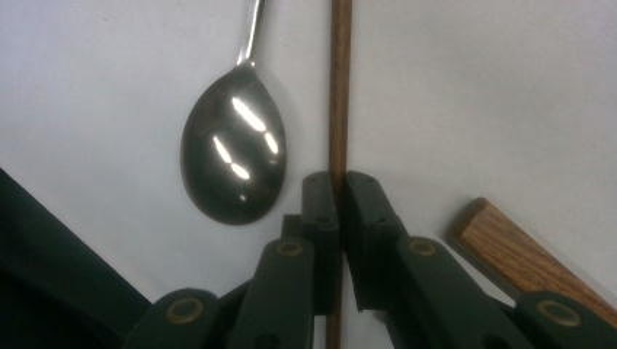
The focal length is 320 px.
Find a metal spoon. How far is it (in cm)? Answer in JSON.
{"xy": [235, 162], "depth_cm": 10.6}
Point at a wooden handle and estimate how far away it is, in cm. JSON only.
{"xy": [511, 247], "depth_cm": 9.9}
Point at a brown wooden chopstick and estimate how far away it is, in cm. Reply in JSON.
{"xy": [338, 87], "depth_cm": 10.7}
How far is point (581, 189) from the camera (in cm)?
10.6
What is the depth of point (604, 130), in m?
0.104
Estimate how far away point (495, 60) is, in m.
0.105
